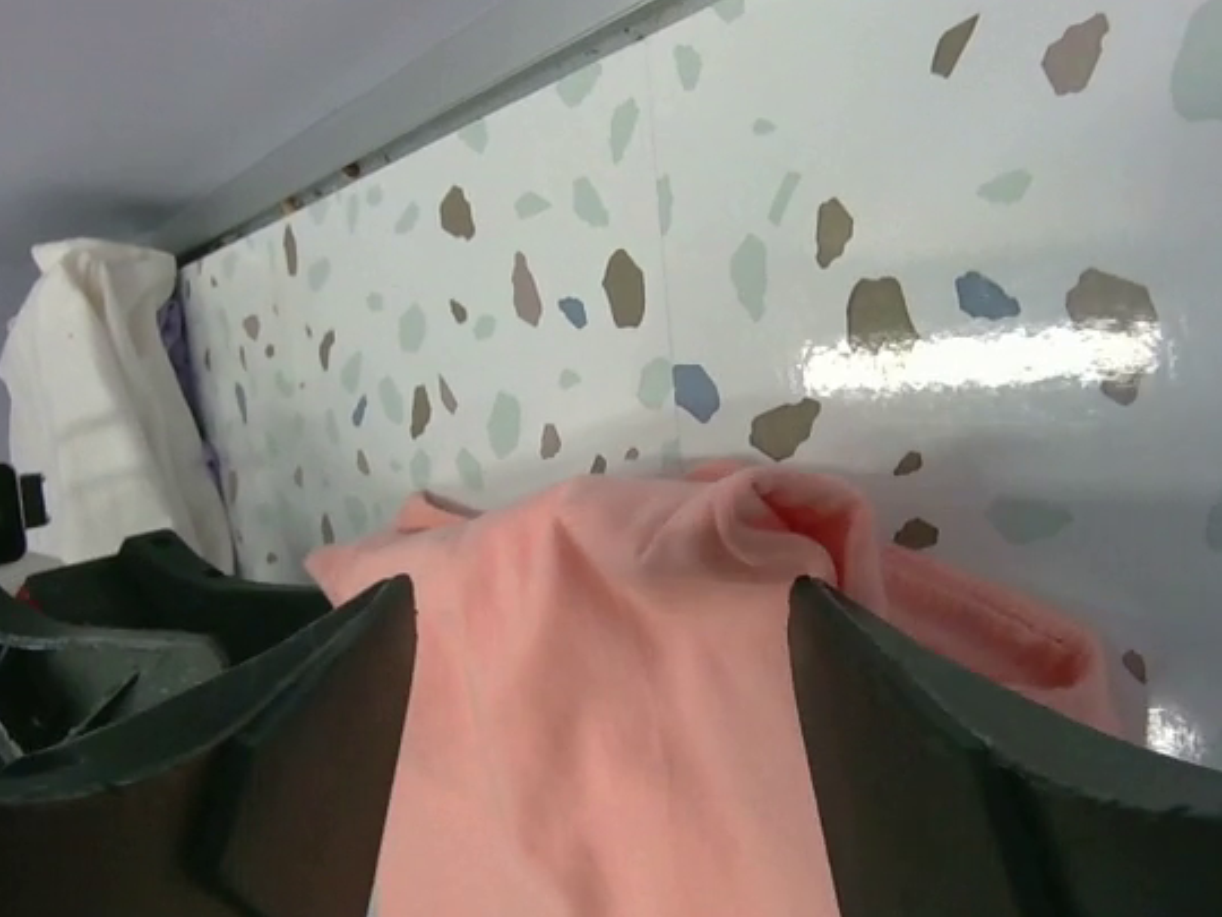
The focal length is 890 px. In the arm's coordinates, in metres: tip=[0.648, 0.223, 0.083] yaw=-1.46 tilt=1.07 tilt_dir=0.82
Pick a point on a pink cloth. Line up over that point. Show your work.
Pink cloth: at (603, 836)
Spot straight below the gripper: (689, 574)
Gap right in the picture: about -0.034 m
Gap up in the picture: about -0.070 m
Picture right, in the arm's axes = (cos(yaw), sin(yaw)) = (cos(-1.46), sin(-1.46)) = (0.111, -0.994)
Picture up, in the arm's axes = (-sin(yaw), cos(yaw)) = (0.994, 0.111)
Move = gap right * picture right + gap up * picture up = -0.034 * (0.111, -0.994) + (-0.070) * (0.994, 0.111) = (-0.073, 0.026) m
Goal = tip + move = (0.648, 0.223) + (-0.073, 0.026) = (0.575, 0.249) m
Distance to move = sqrt((-0.073)^2 + 0.026^2) = 0.077 m
Lined up to begin with (within 0.02 m)? 0.077 >= 0.02, so no
